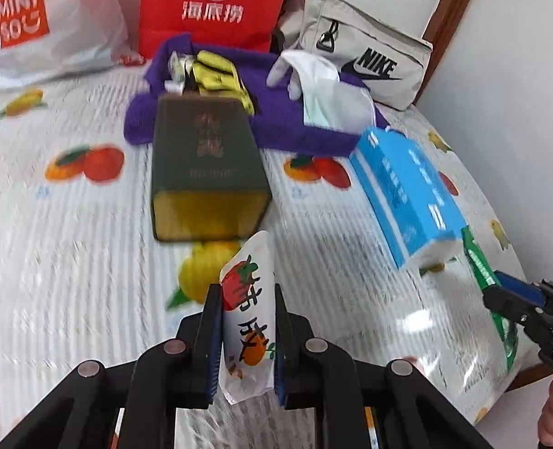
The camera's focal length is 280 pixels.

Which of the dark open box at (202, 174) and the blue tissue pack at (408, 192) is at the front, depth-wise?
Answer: The dark open box.
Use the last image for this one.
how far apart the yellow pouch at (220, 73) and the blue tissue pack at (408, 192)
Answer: 10.1 inches.
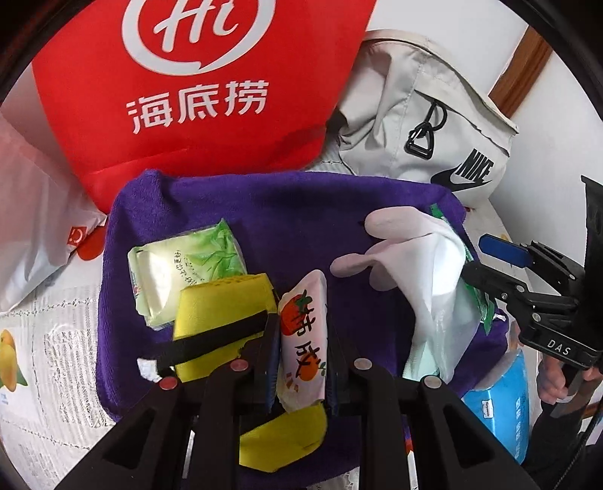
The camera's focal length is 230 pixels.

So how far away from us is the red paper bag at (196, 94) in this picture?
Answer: 4.3 inches.
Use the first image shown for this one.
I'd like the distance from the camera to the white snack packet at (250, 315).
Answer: 3.7 inches.
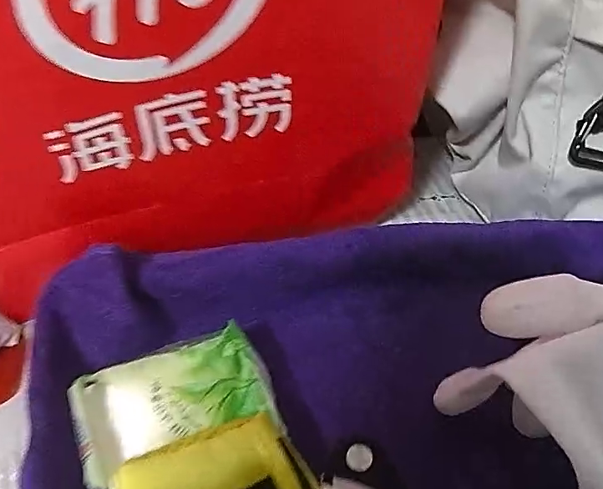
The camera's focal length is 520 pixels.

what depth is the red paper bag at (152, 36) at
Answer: 6.6 inches.
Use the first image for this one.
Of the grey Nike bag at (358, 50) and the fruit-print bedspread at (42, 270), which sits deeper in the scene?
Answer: The grey Nike bag.
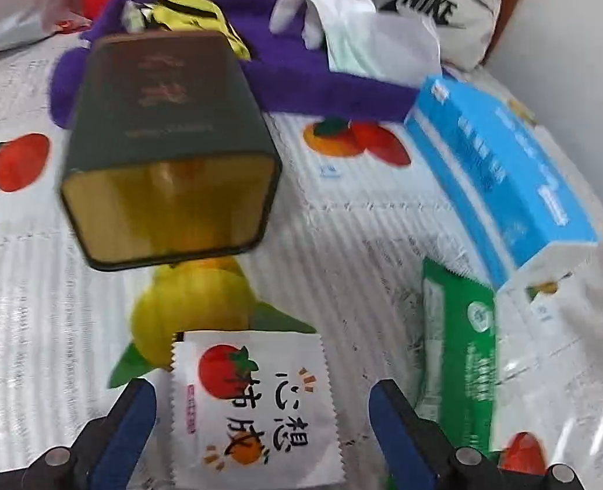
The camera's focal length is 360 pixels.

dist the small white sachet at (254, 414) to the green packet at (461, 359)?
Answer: 4.0 inches.
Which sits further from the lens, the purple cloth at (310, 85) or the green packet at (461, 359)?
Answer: The purple cloth.
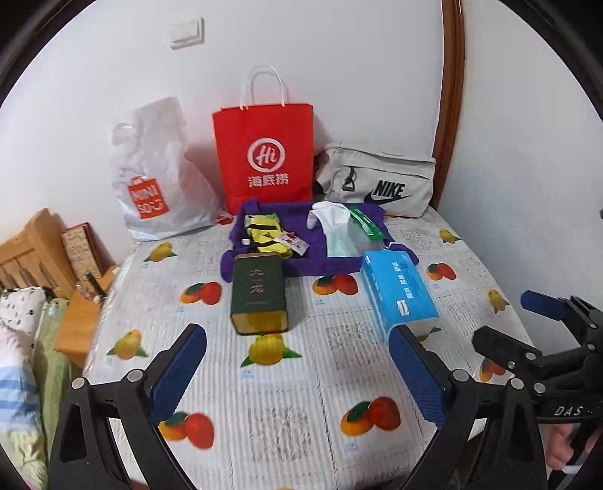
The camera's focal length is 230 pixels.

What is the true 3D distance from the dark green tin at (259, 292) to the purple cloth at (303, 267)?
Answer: 4.7 inches.
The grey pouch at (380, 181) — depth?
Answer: 21.3 inches.
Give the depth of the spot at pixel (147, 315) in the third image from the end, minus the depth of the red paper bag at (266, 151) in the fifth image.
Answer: -10.9 inches.
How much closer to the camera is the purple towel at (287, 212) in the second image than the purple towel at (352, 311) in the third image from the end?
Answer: 1.7 inches.
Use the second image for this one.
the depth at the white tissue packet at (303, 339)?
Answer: 3.7 inches.
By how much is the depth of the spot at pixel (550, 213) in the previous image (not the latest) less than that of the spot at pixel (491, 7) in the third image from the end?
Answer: 2.3 inches.
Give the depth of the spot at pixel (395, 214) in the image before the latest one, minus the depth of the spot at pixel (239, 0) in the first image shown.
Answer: -4.6 inches.
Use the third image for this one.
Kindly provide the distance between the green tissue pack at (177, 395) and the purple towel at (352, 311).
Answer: 3.6 inches.
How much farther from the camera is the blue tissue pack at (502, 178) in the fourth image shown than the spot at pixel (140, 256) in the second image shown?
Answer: 2.7 inches.
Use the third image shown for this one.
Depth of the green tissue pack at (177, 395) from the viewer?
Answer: 7.1 inches.
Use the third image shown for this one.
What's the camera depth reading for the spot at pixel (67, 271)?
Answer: 8.0 inches.
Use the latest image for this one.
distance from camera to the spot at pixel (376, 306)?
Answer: 14.1 inches.
